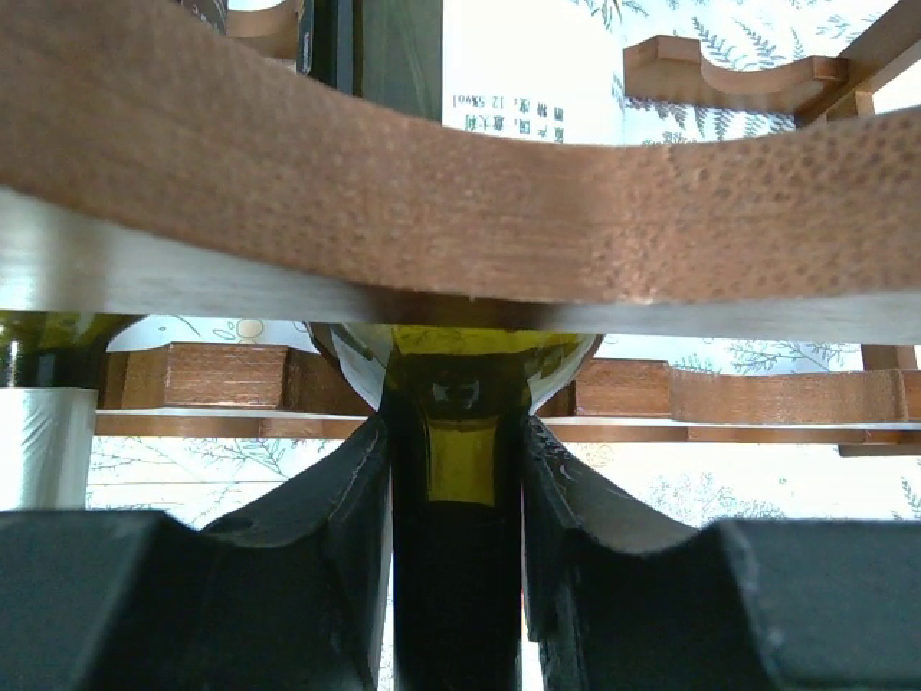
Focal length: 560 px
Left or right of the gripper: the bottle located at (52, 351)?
Left
